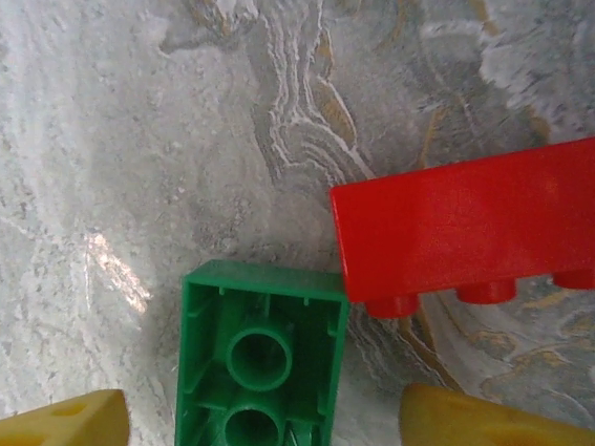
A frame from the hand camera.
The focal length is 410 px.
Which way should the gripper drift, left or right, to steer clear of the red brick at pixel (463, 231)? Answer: Left.
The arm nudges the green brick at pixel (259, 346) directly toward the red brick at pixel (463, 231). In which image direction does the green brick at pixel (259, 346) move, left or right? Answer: Right.
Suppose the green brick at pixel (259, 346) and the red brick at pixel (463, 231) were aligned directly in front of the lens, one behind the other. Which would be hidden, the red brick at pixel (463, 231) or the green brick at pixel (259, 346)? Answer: The green brick.
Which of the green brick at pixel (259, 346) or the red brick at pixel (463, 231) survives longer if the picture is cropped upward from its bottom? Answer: The red brick.
